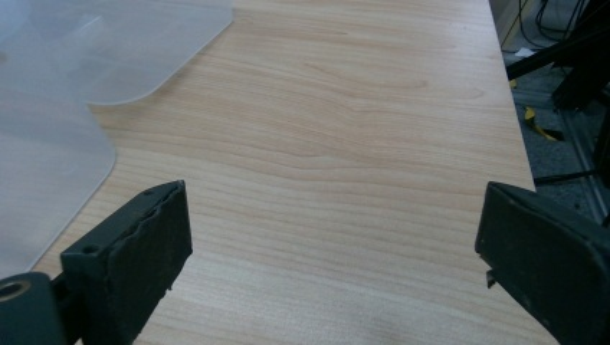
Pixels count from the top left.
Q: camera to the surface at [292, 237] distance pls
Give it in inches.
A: Approximately 6 inches.
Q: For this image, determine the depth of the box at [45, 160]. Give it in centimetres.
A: Approximately 17 centimetres.
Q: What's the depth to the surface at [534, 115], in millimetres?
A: Approximately 1135 millimetres.
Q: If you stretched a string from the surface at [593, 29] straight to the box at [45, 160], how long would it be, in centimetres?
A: Approximately 141 centimetres.
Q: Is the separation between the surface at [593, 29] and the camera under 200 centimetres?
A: Yes.
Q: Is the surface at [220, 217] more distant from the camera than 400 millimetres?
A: No.
